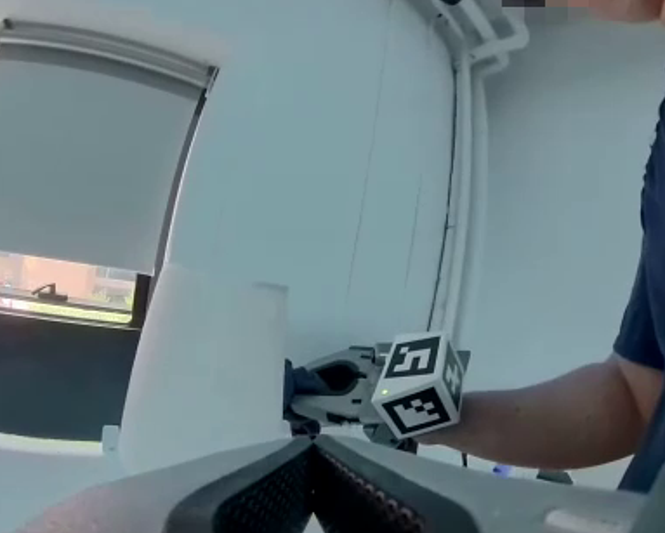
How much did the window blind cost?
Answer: The photo can't tell me what the blind cost.
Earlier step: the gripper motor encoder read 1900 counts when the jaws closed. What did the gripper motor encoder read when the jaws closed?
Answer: 1900 counts
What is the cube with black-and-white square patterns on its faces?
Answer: It's a cube of fiducial markers, the kind a camera uses for tracking.
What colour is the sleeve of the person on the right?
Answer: The sleeve is dark navy blue.
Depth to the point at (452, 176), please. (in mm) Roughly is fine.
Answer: 1242
